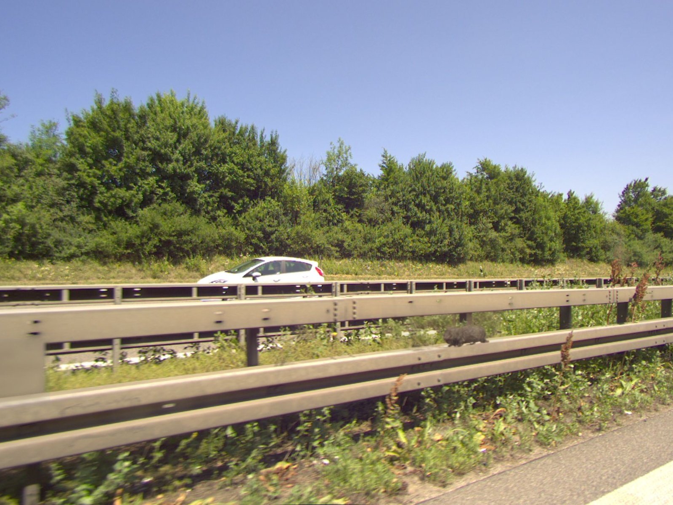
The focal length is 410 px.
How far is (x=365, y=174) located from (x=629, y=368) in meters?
30.2

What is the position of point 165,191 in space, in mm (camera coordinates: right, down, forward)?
(-10576, -3609, 25335)

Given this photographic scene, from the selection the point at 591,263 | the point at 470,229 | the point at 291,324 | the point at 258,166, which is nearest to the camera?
the point at 291,324

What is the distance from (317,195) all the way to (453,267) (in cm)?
1311

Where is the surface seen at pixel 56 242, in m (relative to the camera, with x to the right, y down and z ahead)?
(-15.06, -0.52, 21.96)

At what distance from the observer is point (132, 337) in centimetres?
246

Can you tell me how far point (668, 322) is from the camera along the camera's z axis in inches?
221

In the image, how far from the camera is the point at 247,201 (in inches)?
1204

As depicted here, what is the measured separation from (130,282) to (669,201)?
72673 mm

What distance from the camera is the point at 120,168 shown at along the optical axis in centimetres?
2389

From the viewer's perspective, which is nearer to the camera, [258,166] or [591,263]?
[258,166]

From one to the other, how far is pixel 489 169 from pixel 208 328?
4624 cm

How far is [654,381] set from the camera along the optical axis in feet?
16.1

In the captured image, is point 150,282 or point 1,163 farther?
point 1,163

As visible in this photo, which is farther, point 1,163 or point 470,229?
point 470,229

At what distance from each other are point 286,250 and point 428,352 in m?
26.3

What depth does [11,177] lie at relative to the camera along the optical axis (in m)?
21.9

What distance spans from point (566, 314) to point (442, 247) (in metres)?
31.4

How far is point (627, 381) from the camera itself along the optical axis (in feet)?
16.2

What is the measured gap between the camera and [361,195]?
34659 millimetres

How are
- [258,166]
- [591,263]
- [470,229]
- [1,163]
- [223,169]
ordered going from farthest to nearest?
[591,263] > [470,229] > [258,166] > [223,169] > [1,163]

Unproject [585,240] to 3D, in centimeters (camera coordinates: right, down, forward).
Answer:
(2913, -129, 4931)

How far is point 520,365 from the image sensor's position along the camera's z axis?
3969 mm
